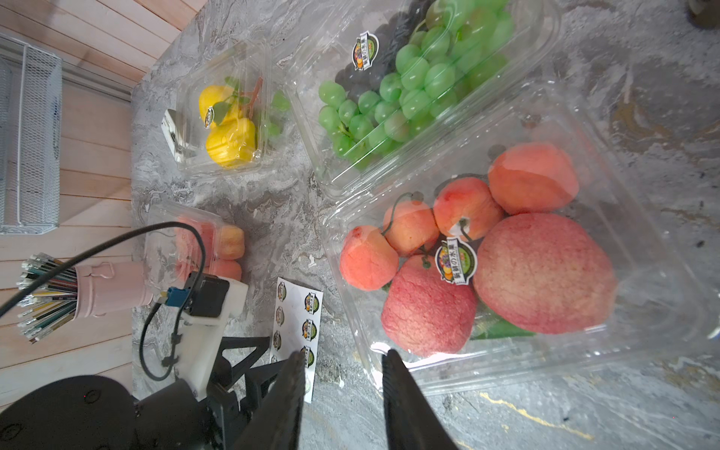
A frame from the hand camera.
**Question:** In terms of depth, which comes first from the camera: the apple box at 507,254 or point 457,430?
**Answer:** The apple box at 507,254 sits closer.

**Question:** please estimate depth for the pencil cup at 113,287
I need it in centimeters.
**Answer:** 48 cm, roughly.

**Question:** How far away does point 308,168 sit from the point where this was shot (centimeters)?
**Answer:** The camera is 31 cm from point 308,168.

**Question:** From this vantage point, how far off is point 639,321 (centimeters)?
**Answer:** Roughly 15 cm from the viewpoint.

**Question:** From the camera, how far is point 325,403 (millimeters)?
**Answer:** It's 280 mm away.

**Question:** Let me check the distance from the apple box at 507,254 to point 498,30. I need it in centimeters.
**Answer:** I get 12 cm.

